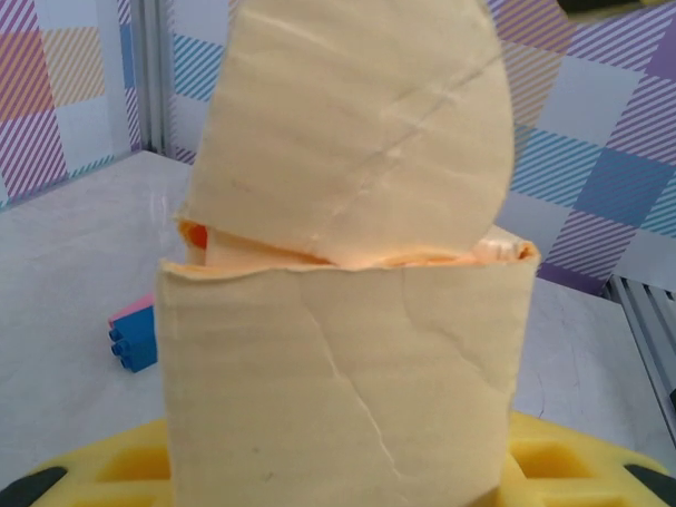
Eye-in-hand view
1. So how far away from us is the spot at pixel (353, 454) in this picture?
I'd estimate 49 millimetres.
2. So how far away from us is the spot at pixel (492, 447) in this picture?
I'd estimate 54 millimetres.
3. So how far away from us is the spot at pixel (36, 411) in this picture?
I'd estimate 300 millimetres.
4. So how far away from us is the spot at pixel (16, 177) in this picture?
I'd estimate 519 millimetres.
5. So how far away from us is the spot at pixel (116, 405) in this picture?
I'd estimate 314 millimetres.
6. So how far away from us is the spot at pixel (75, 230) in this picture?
I'd estimate 476 millimetres.
